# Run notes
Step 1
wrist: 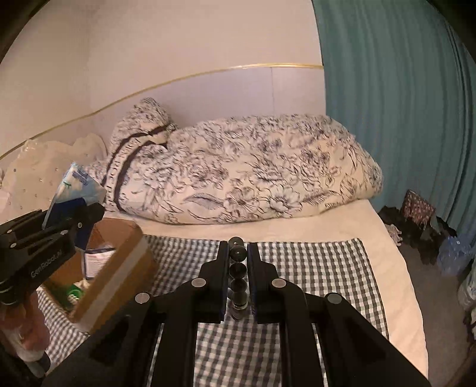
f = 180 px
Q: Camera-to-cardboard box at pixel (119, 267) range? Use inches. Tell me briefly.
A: Close to 11.5 in.
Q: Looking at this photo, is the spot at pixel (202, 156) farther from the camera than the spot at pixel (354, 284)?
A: yes
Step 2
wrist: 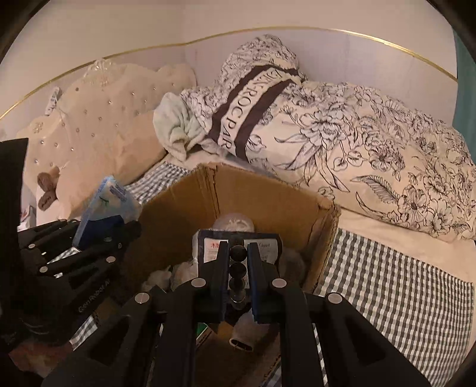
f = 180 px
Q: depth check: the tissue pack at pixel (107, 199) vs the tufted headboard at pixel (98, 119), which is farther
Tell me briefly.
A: I think the tufted headboard.
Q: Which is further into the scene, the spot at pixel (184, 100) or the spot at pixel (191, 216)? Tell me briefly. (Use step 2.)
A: The spot at pixel (184, 100), by depth.
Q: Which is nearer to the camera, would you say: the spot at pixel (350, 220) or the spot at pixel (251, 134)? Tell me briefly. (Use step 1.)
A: The spot at pixel (350, 220) is closest.
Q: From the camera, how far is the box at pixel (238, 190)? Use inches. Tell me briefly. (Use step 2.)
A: Roughly 11.8 in.
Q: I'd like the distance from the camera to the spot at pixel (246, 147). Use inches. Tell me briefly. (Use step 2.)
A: It's about 17.2 in away.
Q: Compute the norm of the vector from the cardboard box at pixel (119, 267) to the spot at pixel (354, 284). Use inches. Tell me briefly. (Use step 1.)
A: Best guess: 19.3 in.
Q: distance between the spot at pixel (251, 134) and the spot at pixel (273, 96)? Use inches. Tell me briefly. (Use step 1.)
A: My estimate is 20.2 in.
